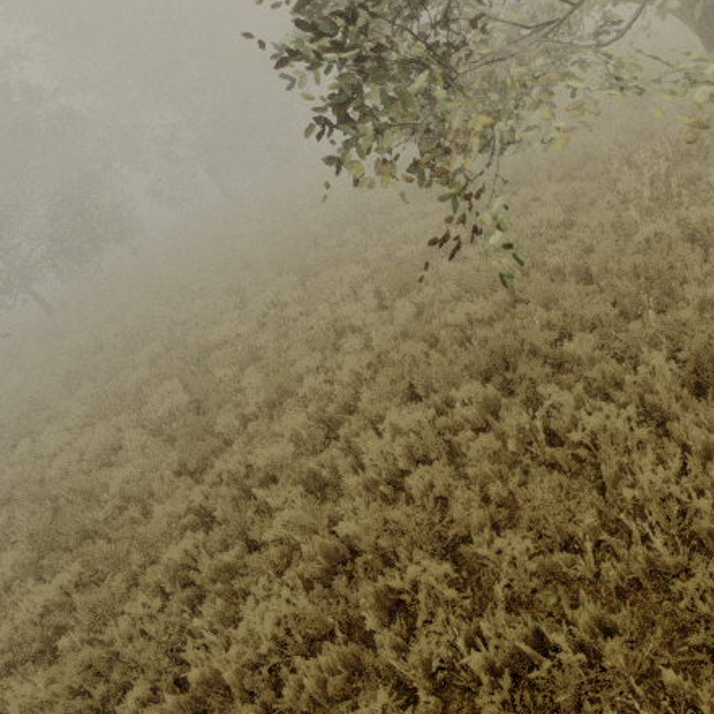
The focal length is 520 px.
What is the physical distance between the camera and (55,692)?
5217 millimetres

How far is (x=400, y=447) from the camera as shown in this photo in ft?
19.4

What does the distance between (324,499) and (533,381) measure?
2.87m

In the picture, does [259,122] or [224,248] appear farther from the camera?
[259,122]

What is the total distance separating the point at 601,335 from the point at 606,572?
9.60 feet

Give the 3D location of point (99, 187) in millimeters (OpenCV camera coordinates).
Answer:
(-14568, -9708, 28919)

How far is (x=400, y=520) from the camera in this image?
496 cm

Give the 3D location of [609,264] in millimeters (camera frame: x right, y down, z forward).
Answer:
(3376, -1245, 6722)

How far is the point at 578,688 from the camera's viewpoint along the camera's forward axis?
362 cm

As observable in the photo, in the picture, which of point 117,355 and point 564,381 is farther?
point 117,355

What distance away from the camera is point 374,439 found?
6.13 metres

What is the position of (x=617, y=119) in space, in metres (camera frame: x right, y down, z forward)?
(5.85, -5.34, 10.93)

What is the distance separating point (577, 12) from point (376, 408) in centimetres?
689

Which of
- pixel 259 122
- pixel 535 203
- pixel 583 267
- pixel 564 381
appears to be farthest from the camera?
pixel 259 122

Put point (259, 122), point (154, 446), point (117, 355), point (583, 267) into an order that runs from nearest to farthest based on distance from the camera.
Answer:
point (583, 267) → point (154, 446) → point (117, 355) → point (259, 122)

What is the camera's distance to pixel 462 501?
5.07m

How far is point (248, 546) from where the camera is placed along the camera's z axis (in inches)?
254

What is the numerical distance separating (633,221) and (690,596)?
5.43 m

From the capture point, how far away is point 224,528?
255 inches

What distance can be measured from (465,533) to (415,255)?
21.1ft

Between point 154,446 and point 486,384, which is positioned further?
point 154,446

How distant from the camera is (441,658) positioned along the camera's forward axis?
422 centimetres
